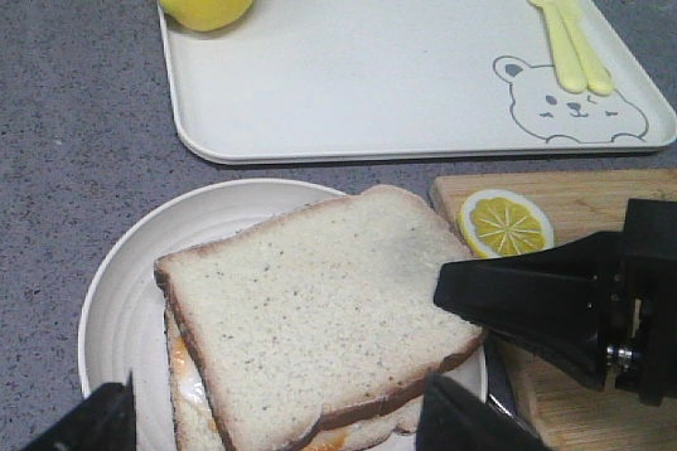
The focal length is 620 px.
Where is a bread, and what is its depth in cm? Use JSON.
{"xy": [308, 318], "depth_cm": 28.5}
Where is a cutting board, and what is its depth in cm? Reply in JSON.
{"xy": [617, 437], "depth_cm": 31.3}
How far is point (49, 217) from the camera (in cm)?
35.0
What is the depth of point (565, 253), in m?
0.26
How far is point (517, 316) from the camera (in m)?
0.26
